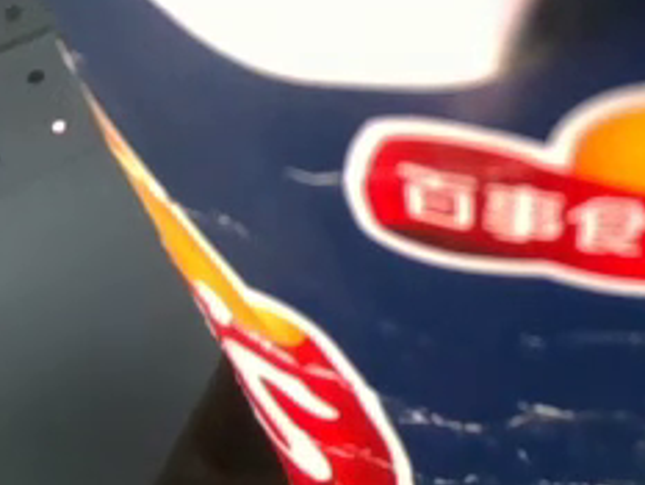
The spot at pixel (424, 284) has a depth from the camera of 4.5 cm.
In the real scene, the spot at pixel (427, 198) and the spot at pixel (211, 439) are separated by 5.2 cm, point to point.
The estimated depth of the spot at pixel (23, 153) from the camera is 34.4 cm.
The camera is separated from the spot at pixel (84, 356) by 32.1 cm.
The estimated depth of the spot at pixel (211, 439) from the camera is 8.6 cm.
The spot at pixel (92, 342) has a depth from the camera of 32.3 cm.
